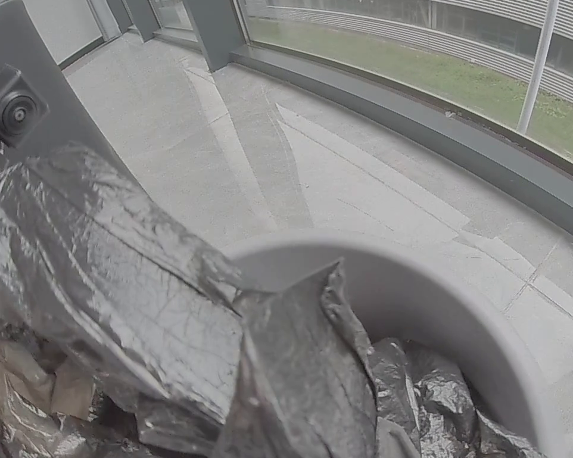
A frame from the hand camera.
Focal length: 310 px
So is the spot at (345, 215) further from the camera than 100cm, would you say?
No
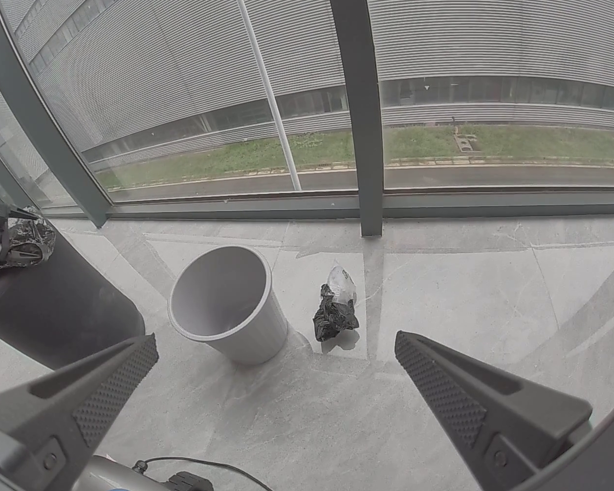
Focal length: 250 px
So is the spot at (256, 88) further from the camera than 44cm, would you say?
Yes
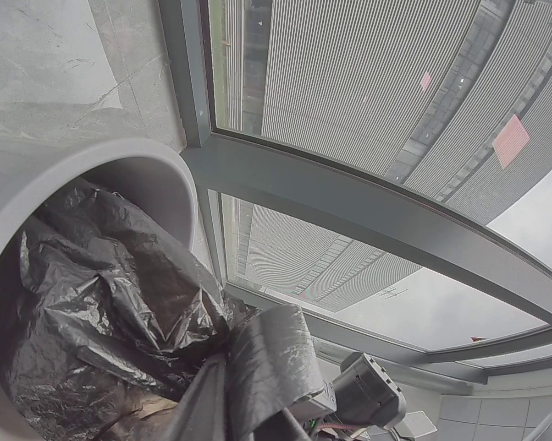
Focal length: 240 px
So is the spot at (348, 394) further from the camera than 30cm, would you say?
No
